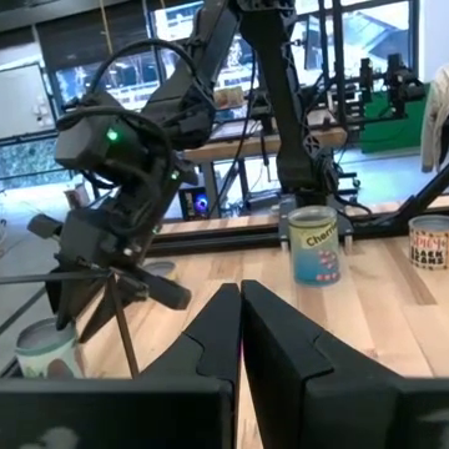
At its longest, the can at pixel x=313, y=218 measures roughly 111mm.
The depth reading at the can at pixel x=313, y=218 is 557mm.
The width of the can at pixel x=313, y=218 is 65mm.
